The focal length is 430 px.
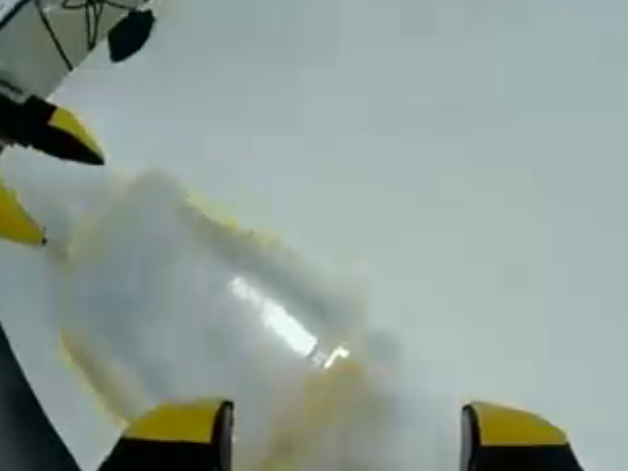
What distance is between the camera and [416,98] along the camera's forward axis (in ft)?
1.007

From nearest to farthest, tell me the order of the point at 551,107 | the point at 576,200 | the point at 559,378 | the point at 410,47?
the point at 559,378 < the point at 576,200 < the point at 551,107 < the point at 410,47

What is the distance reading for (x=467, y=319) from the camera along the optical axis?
8.66 inches

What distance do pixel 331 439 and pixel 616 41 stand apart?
1.215 feet

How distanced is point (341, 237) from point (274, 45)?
241mm

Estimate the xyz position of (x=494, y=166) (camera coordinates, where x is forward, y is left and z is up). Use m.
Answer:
(0.258, -0.117, 0.043)

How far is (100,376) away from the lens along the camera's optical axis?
27.8 cm

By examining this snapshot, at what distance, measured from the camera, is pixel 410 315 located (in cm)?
23.2

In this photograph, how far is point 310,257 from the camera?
0.271 m

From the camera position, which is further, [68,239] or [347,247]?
[68,239]

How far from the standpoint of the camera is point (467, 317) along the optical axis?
221 mm

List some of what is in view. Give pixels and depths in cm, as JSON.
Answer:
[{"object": "container", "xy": [192, 310], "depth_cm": 28.1}]

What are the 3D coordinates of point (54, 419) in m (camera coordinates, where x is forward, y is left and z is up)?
(0.272, 0.205, -0.149)

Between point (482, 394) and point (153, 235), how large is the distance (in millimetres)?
260

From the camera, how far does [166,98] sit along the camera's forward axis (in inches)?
16.51

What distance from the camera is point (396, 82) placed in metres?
0.323

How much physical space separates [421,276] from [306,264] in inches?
2.82

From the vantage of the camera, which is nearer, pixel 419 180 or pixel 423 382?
pixel 423 382
